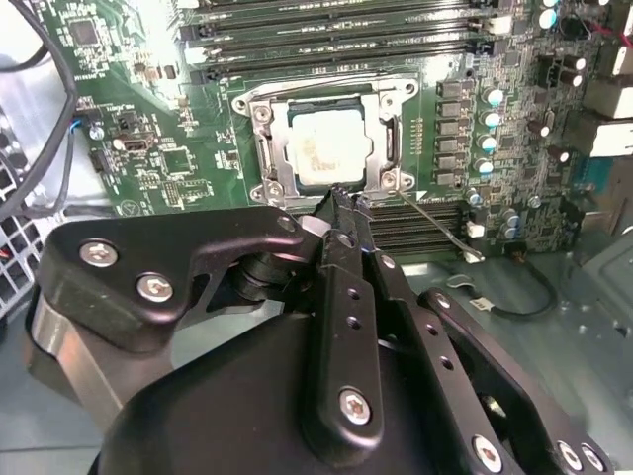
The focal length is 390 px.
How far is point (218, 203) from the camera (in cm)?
25.1
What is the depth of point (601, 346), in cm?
19.8
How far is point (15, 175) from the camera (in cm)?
25.2
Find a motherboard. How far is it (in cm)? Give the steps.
Pixel: (219, 104)
Edges: (82, 128), (601, 128)
Size in pixels = 601 - 82 = 519 px
Actual size ≈ 28.2 cm
Distance = focal length * actual size / size in pixels = 390 * 28.2 / 519 = 21.2 cm
